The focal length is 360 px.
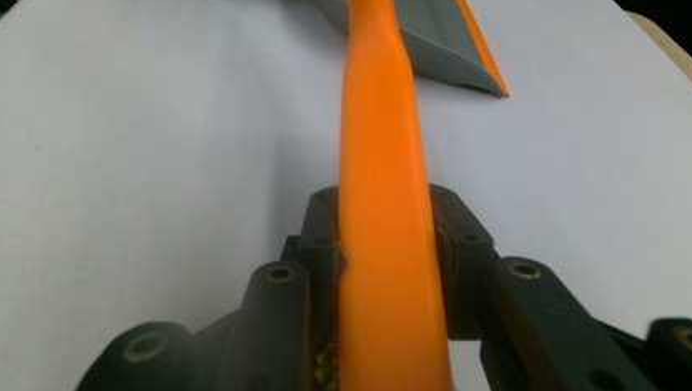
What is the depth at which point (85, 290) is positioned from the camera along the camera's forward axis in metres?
0.119

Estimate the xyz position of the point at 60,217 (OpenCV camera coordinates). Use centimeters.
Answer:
(-10.4, 0.8, 13.1)

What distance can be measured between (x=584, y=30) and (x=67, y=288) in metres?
0.431

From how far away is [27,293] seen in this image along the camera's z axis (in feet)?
0.376

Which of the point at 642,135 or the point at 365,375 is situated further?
the point at 642,135

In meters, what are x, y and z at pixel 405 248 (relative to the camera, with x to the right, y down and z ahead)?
(0.013, 0.012, 0.079)

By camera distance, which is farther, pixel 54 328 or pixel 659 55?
pixel 659 55

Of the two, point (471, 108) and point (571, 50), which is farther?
point (571, 50)

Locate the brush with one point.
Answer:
[381,162]

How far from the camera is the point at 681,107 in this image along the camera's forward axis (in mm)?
283

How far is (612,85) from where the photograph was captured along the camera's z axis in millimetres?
283

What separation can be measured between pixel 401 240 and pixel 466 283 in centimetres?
1.6

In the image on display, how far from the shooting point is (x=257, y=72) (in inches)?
7.97

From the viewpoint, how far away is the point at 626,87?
0.285 metres

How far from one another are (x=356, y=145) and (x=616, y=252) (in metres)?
0.161

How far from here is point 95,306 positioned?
11.6cm

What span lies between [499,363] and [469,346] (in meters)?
0.061

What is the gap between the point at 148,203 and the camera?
14.1 centimetres
